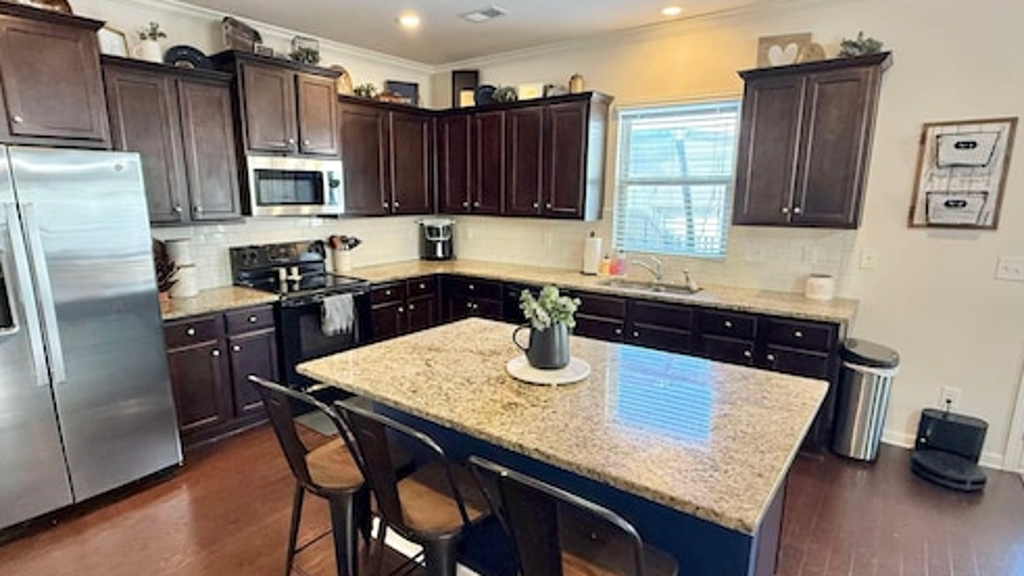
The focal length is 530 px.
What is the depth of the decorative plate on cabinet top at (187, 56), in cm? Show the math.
Opposite edges: (163, 54), (211, 60)
Real size ~ 31.4 cm
Size in the image = sqrt((211 - 163)**2 + (60 - 54)**2) = 48 px
Distance = focal length * real size / size in the image = 530 * 31.4 / 48 = 346.7 cm
